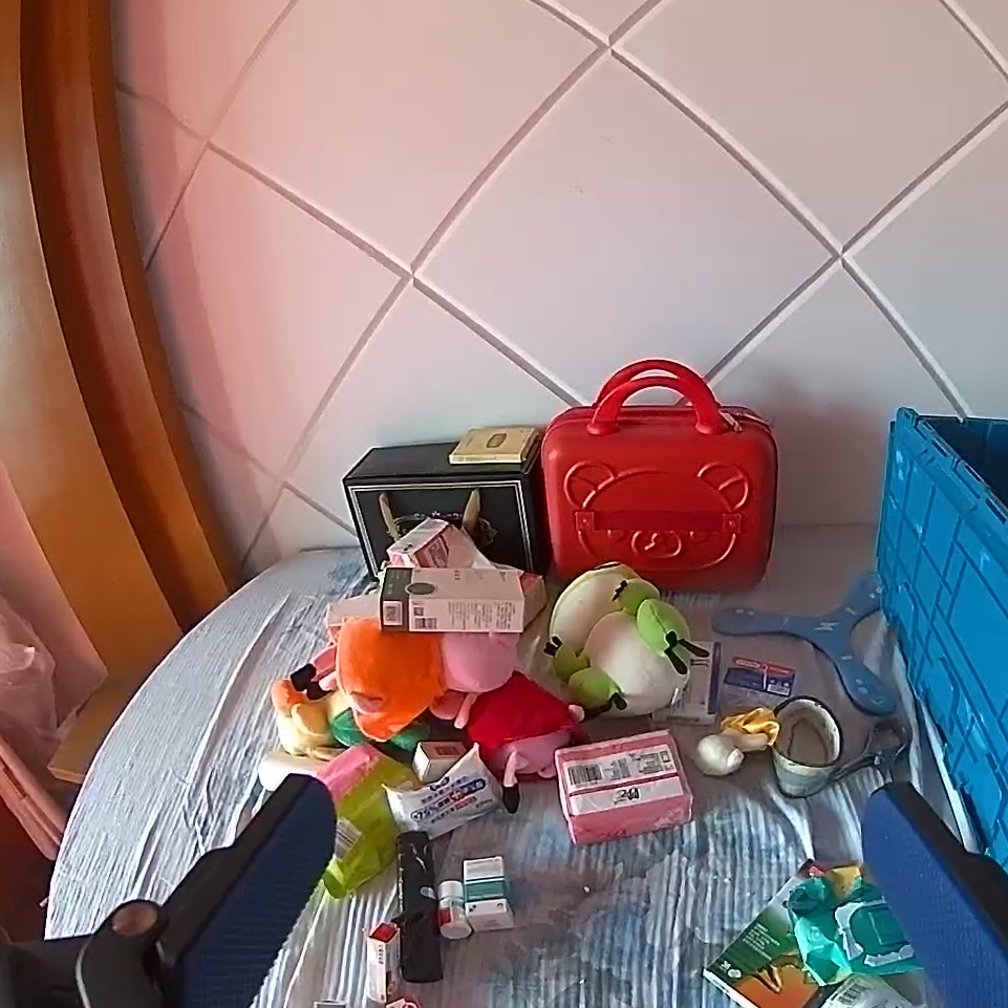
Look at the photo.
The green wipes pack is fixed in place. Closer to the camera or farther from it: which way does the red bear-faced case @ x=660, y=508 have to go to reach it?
closer
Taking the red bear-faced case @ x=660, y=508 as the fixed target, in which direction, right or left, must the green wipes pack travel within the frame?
left
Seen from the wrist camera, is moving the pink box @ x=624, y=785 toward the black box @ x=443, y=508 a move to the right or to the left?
left
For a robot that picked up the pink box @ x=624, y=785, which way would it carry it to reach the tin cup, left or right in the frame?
right
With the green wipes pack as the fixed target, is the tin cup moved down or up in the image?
down
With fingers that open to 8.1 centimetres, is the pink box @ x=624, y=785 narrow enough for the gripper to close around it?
No
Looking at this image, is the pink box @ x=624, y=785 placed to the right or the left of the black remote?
right
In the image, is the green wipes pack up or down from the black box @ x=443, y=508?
down
